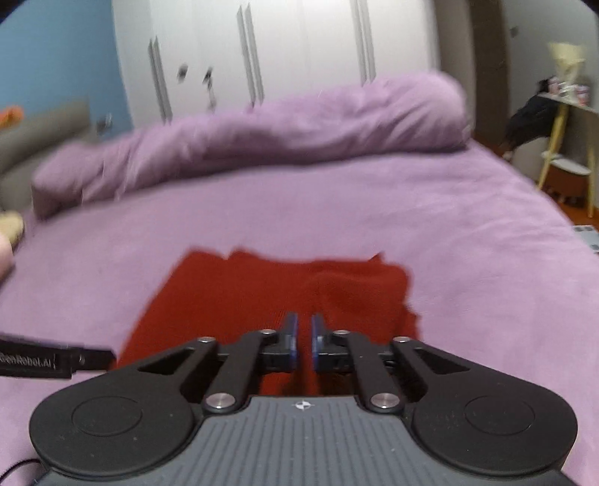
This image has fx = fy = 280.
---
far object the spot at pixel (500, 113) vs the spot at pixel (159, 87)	The spot at pixel (500, 113).
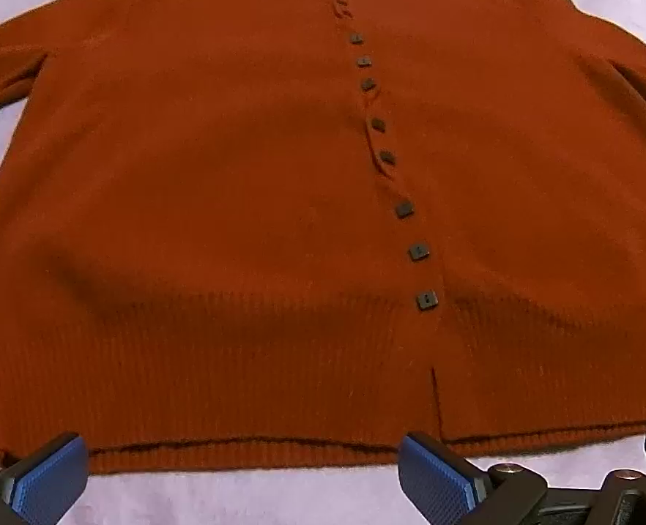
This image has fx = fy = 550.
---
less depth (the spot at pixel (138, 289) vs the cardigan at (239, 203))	The spot at pixel (138, 289).
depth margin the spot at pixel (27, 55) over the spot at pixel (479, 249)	7.5cm.
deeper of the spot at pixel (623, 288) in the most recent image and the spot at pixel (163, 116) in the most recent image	The spot at pixel (163, 116) in the most recent image.
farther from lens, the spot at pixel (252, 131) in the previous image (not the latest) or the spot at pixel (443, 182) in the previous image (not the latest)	The spot at pixel (252, 131) in the previous image (not the latest).
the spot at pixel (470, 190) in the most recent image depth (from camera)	31.0cm.
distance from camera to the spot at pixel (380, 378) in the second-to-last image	6.5cm.
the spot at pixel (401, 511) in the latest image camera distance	22.1cm.
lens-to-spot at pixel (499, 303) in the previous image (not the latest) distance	21.0cm.
